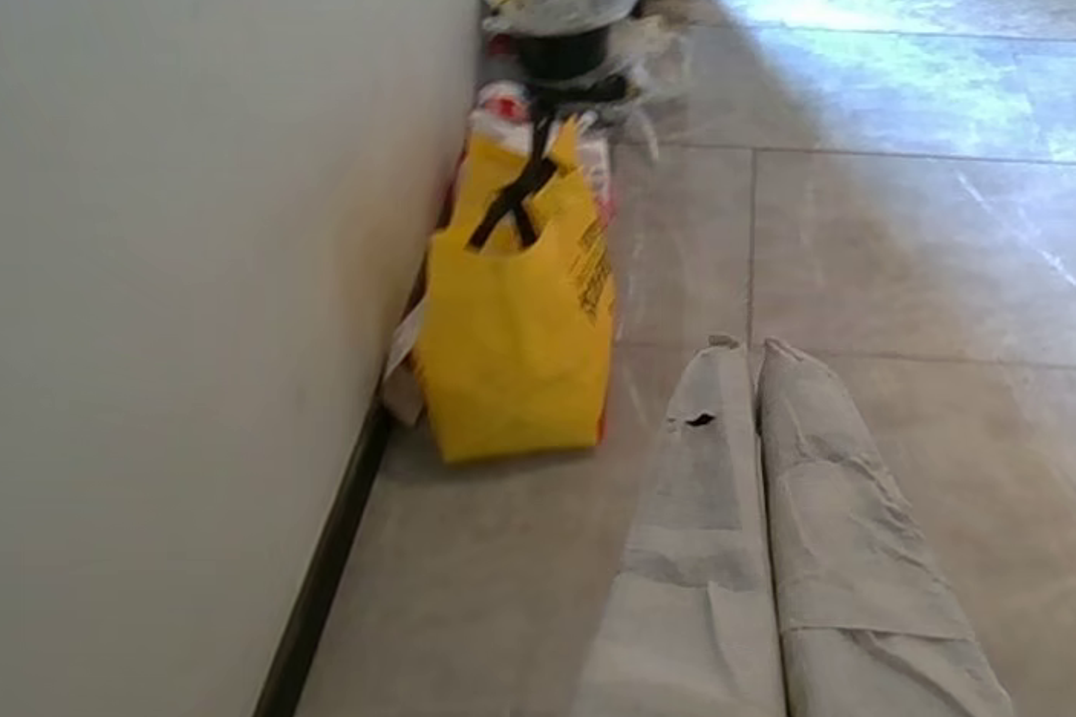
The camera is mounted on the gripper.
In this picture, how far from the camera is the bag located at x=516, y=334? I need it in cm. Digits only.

86.6

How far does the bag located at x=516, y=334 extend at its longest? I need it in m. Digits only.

0.293

